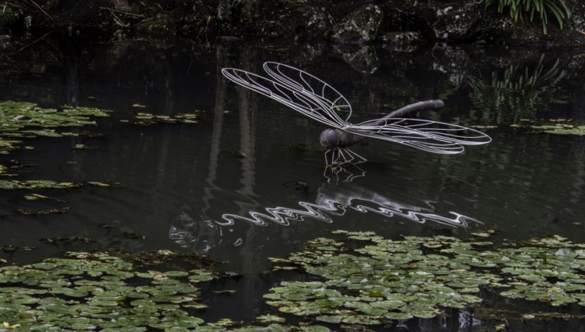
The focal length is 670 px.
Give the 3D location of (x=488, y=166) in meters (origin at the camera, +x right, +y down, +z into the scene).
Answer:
(1.94, 0.00, 6.58)

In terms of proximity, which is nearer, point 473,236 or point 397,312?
point 397,312

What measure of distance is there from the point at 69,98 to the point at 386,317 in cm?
618

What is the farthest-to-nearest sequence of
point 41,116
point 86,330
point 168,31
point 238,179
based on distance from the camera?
point 168,31
point 41,116
point 238,179
point 86,330

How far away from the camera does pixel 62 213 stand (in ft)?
15.1

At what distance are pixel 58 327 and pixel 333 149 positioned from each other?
13.6ft

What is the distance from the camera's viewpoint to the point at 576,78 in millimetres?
13461

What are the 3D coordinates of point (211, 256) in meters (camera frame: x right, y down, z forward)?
(-0.51, 0.57, 4.17)

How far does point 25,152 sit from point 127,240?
84.2 inches

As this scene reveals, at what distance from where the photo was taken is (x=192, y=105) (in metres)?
8.53

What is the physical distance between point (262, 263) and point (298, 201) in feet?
4.30

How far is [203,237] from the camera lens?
14.6ft

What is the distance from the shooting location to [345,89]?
10.7 metres

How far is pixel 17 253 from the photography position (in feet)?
12.9

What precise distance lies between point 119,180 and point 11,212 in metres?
1.05

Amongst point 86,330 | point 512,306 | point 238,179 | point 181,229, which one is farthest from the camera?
point 238,179

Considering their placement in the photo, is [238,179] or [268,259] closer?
[268,259]

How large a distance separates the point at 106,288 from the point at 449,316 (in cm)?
179

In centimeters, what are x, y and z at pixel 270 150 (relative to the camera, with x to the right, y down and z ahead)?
(-22, -15, 670)

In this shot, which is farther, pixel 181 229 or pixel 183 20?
pixel 183 20

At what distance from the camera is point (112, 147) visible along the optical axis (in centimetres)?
633

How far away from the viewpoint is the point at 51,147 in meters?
6.12

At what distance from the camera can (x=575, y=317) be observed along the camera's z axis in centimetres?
357
